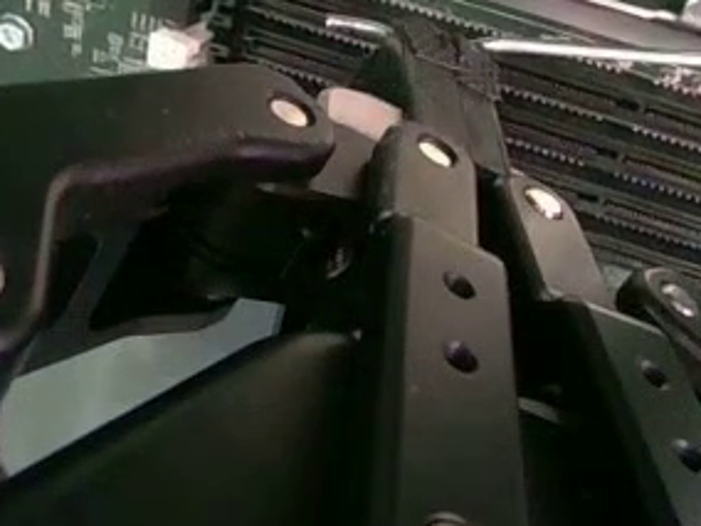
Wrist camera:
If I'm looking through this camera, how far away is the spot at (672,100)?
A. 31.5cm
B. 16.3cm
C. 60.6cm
B

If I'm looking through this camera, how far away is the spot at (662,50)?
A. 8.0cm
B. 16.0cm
B

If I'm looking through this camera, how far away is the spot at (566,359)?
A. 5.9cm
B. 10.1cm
B

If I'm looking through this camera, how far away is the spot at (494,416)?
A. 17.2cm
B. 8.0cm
B

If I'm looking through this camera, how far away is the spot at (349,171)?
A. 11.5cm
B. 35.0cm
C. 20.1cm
A

